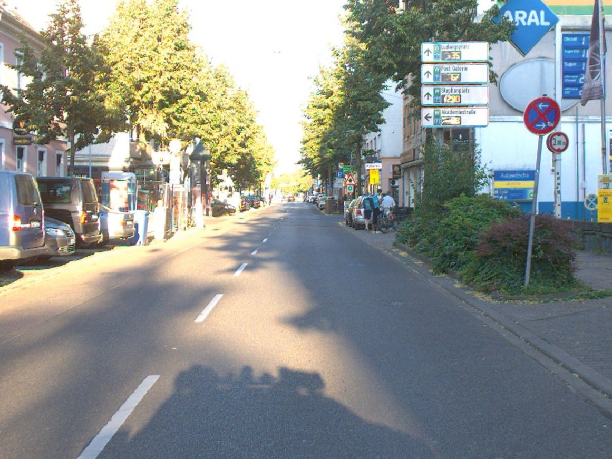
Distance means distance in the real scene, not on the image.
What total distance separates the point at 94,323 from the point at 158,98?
29.7m

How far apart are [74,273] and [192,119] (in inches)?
942

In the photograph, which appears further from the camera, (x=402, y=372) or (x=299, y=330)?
(x=299, y=330)

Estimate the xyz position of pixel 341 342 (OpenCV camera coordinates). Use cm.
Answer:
(38, 113, 904)

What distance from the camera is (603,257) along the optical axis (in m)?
18.7

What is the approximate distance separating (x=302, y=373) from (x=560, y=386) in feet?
7.01

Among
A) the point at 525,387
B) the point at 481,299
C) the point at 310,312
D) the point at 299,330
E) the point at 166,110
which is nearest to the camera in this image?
the point at 525,387

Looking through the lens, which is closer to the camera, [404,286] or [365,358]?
[365,358]

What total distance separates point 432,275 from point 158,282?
5.21m

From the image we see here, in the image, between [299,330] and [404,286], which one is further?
[404,286]

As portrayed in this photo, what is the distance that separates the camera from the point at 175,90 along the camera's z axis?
1633 inches

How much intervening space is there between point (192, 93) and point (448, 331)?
31967mm

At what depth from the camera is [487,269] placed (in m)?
13.7

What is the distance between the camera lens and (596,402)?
6.47 m

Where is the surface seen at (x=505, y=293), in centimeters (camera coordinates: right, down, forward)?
(293, 89, 1250)

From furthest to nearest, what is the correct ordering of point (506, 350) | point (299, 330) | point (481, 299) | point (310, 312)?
1. point (481, 299)
2. point (310, 312)
3. point (299, 330)
4. point (506, 350)

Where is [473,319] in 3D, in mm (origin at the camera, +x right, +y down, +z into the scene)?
(2100, 1076, 10709)

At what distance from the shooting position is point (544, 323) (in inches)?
392

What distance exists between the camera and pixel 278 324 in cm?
1006

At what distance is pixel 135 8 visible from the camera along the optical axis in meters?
40.6

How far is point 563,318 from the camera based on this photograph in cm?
1055

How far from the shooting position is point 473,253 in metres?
14.4

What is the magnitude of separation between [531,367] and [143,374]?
3.47 meters
